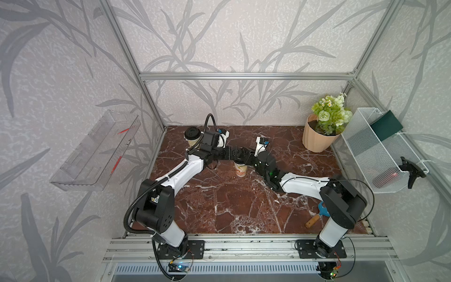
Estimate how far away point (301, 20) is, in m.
0.780
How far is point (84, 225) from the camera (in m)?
0.652
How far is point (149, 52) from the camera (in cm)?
87.7
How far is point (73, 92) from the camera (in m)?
0.599
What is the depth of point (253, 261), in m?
0.730
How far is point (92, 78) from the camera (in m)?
0.682
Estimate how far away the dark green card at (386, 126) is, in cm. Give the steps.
Edges: (376, 134), (397, 118)
Actual size: about 10.8 cm
Apparent size = sqrt((397 - 376)^2 + (134 - 118)^2) = 26 px
Focal length: about 170 px
Distance from the camera = focal length * actual size / apparent size = 170 * 10.8 / 26 = 70.6 cm
